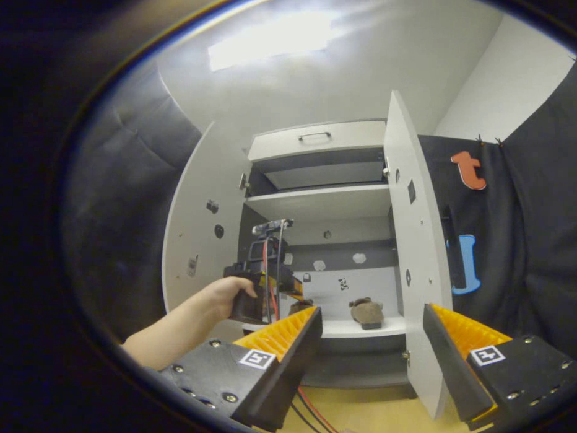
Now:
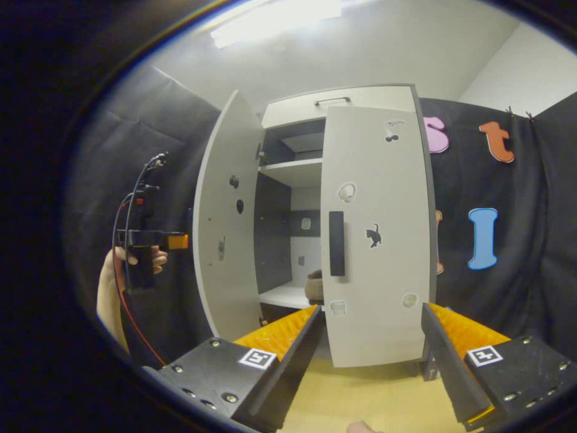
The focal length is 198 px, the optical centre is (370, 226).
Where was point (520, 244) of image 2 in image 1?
[503, 265]
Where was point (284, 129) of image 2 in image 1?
[269, 163]
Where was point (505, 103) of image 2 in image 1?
[474, 133]
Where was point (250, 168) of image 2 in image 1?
[234, 197]
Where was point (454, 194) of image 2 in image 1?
hidden
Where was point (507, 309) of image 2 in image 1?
[500, 326]
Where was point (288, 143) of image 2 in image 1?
[272, 178]
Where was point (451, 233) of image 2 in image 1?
hidden
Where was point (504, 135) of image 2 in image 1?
[475, 164]
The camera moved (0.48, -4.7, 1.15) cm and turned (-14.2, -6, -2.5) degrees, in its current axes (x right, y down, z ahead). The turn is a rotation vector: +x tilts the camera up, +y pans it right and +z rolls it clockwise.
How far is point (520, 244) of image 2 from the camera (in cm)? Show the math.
Match in image 1: (503, 265)
Lens distortion: too large to triangulate
Depth by eye ≈ 75.4 cm
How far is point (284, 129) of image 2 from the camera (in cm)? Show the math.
Match in image 1: (269, 163)
Lens distortion: too large to triangulate
Depth by eye ≈ 54.8 cm
